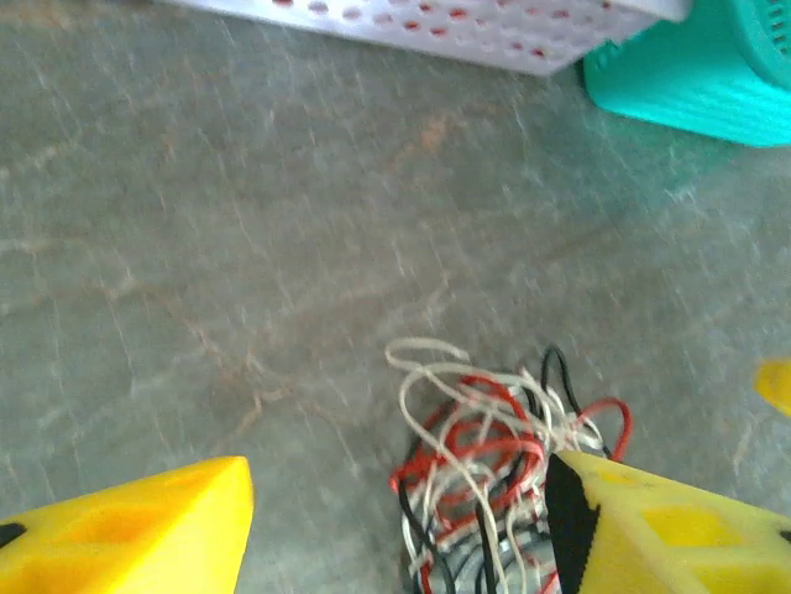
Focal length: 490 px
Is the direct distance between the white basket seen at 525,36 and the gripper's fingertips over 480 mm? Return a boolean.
false
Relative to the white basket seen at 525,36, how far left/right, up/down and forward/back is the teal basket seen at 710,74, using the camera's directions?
right by 82 mm, down by 23 mm and back by 10 mm
